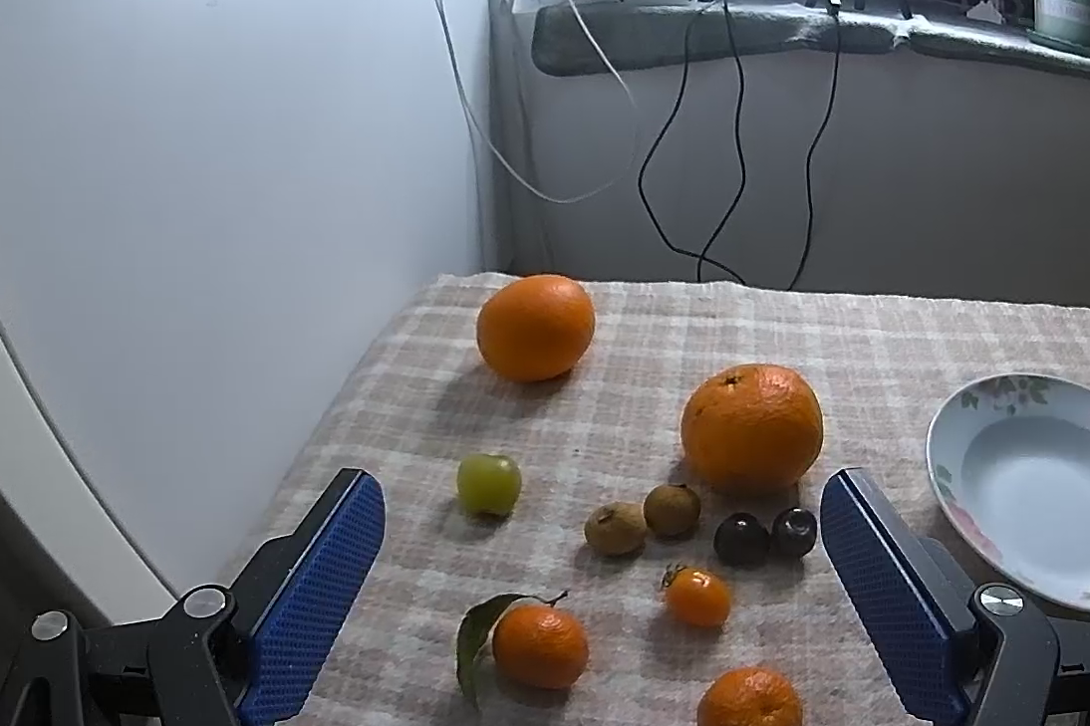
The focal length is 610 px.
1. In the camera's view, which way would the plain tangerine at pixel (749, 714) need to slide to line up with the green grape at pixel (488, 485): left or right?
Left.
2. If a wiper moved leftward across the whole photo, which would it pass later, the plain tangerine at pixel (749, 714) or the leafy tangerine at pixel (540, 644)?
The leafy tangerine.
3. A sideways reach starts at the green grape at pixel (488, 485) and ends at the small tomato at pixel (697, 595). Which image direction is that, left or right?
Right.
